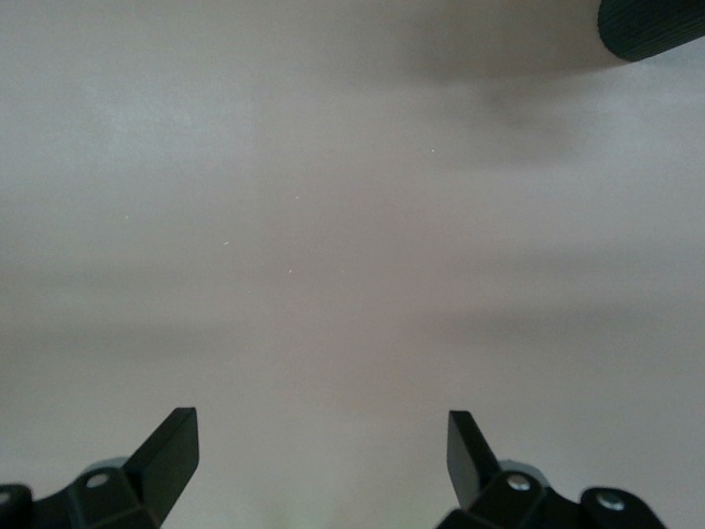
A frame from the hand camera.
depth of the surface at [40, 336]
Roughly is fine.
Approximately 58 centimeters.
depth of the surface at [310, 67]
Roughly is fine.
Approximately 50 centimeters.
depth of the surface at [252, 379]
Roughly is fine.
Approximately 59 centimeters.
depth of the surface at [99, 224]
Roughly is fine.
Approximately 54 centimeters.
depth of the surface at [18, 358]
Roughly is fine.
Approximately 59 centimeters.
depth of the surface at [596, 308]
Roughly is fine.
Approximately 55 centimeters.
